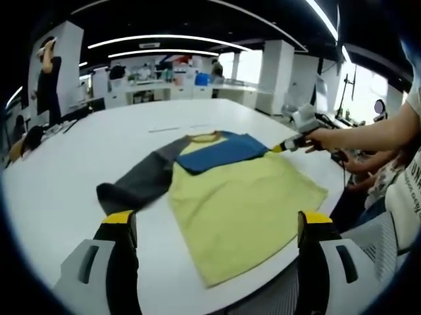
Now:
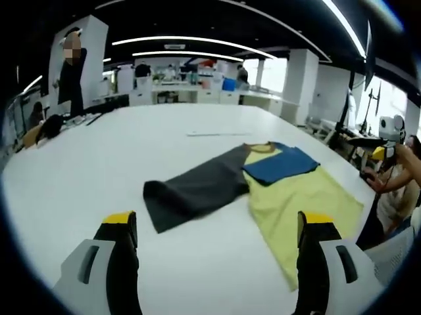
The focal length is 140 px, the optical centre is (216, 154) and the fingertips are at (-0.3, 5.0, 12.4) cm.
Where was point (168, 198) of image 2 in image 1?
[119, 197]
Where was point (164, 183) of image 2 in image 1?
[112, 184]
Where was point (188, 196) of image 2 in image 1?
[134, 191]
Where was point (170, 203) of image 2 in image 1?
[123, 201]
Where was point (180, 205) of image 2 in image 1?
[130, 200]
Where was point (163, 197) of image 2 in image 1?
[115, 196]
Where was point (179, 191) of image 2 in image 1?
[126, 188]
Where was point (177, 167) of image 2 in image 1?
[131, 163]
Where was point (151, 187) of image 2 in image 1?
[103, 190]
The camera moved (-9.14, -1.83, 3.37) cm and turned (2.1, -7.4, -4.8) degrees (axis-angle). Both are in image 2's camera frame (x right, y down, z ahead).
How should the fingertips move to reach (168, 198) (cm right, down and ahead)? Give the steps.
Same point in image 1: (119, 197)
Lens distortion: too large to triangulate
Depth by eye ≈ 23.6 cm
Right of the camera ≈ -8.8 cm
Down from the camera ≈ 8.0 cm
Offset = (right, down, depth) - fingertips = (-8.8, 8.0, 23.6) - (-0.3, 5.0, 12.4) = (-8.5, 3.0, 11.2) cm
Between the fingers? no
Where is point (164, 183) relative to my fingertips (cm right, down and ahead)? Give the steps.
Same point in image 1: (112, 184)
Lens distortion: too large to triangulate
Depth by eye ≈ 24.9 cm
Right of the camera ≈ -9.9 cm
Down from the camera ≈ 5.4 cm
Offset = (right, down, depth) - fingertips = (-9.9, 5.4, 24.9) - (-0.3, 5.0, 12.4) = (-9.6, 0.4, 12.5) cm
Between the fingers? no
